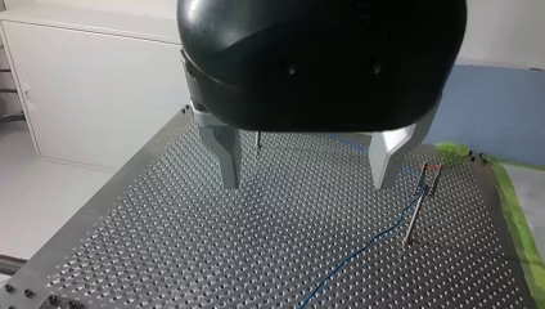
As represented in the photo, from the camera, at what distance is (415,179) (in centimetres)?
89.0

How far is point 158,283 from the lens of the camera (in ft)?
1.927

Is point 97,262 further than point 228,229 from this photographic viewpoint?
No

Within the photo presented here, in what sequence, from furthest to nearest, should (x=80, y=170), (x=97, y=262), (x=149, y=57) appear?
(x=80, y=170), (x=149, y=57), (x=97, y=262)

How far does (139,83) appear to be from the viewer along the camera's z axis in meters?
1.631

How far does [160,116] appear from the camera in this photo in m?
1.702

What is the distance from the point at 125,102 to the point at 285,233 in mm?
1263

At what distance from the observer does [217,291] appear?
0.584 metres

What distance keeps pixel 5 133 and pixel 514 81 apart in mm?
2441

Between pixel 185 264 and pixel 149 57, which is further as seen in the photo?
pixel 149 57

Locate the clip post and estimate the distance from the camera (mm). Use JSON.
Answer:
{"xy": [415, 213], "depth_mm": 665}

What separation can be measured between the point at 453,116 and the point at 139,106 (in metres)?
1.241

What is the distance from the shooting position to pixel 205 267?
622 mm

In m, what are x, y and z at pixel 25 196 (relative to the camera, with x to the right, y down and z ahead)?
(-1.134, 0.133, 1.763)

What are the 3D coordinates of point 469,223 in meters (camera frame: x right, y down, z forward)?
(0.379, 0.111, 0.770)

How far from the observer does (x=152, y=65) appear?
1574 millimetres

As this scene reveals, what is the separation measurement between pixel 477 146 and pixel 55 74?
1661 millimetres

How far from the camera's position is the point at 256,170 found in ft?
2.844
